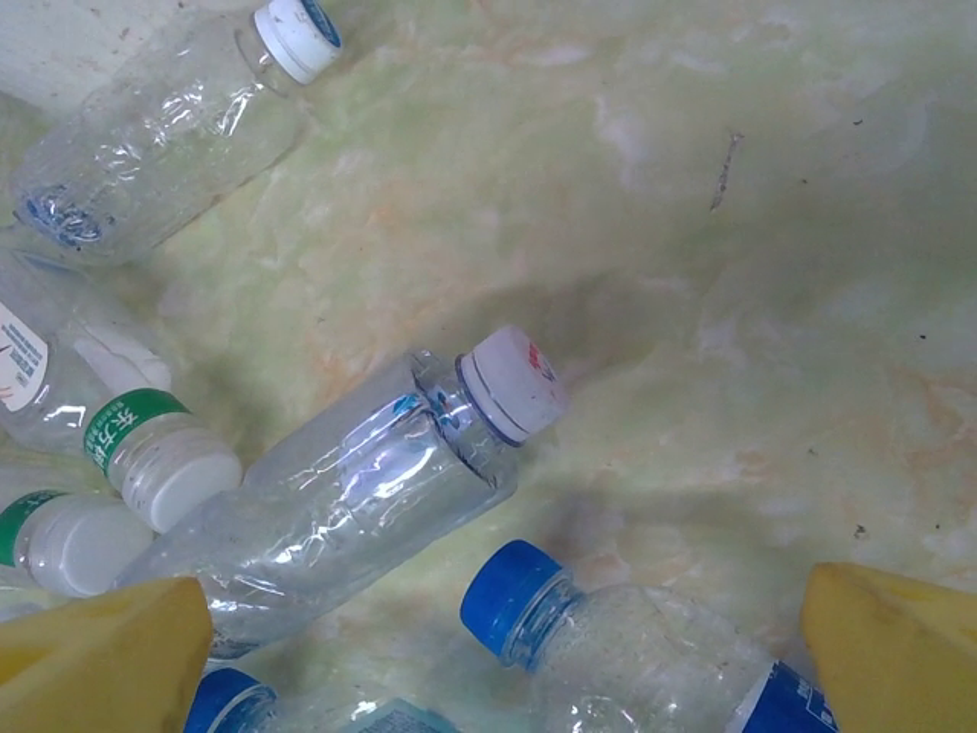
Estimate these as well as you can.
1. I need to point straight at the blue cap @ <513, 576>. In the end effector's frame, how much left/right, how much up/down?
right by 0.004 metres, down by 0.046 metres
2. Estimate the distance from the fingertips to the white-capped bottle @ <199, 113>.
approximately 0.237 metres
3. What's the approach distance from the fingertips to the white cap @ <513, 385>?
approximately 0.078 metres
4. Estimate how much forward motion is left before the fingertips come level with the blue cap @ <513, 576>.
approximately 0.053 metres
